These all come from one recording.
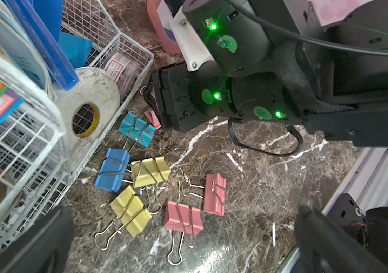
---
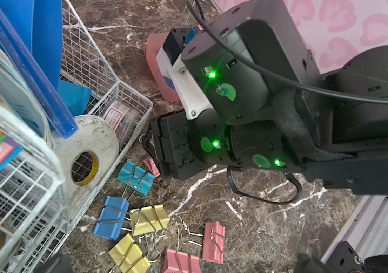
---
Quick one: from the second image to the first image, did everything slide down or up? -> up
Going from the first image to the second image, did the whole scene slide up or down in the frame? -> down
